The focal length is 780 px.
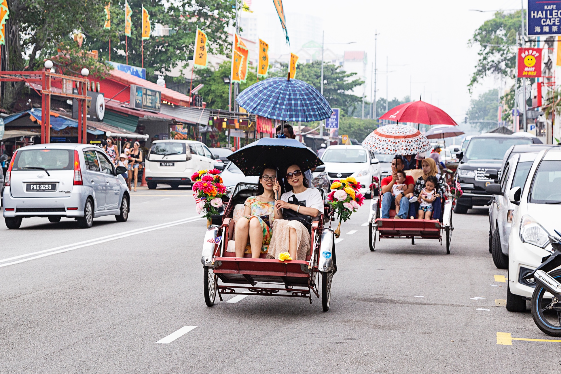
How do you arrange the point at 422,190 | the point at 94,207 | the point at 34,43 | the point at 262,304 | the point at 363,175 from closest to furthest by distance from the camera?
the point at 262,304, the point at 422,190, the point at 94,207, the point at 363,175, the point at 34,43

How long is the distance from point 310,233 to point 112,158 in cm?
2107

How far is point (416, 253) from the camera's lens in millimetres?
12376

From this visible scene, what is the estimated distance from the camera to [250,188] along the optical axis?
8319 mm

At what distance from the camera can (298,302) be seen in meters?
8.14

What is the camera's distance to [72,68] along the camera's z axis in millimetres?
33367

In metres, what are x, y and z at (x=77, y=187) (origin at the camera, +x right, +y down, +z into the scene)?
(-3.88, 0.00, 14.92)

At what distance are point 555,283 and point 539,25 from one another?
1786 cm

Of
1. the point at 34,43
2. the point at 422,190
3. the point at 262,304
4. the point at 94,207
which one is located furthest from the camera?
the point at 34,43

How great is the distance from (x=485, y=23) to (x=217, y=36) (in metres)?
27.4

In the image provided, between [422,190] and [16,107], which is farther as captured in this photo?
[16,107]

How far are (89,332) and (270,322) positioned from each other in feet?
5.21

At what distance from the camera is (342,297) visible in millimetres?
8330

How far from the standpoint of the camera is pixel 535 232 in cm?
713

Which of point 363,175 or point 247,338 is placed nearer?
point 247,338

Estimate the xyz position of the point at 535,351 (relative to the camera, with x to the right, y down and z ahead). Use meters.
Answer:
(1.96, 1.26, 6.04)

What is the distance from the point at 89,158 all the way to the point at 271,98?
736cm

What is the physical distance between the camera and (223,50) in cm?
5156

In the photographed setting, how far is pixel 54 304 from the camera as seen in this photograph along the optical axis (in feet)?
25.3

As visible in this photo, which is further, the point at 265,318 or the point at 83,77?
the point at 83,77

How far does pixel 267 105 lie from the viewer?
364 inches

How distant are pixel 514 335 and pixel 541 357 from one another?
762mm

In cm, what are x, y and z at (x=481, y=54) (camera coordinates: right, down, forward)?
(1683, -1104, 6547)
